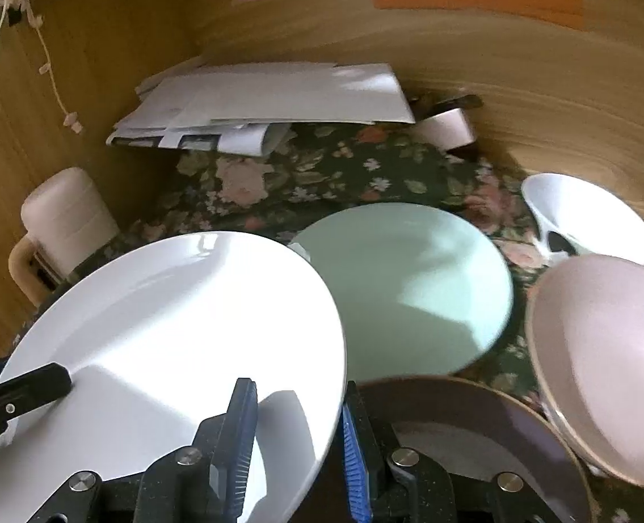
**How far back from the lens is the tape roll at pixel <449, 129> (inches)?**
around 10.9in

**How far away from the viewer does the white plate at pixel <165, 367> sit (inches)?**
around 5.4in

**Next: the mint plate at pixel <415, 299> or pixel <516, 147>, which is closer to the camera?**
the mint plate at pixel <415, 299>

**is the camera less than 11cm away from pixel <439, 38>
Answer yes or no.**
no

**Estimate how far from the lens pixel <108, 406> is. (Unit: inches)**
around 5.0in

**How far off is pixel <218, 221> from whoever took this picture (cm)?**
around 35.9cm

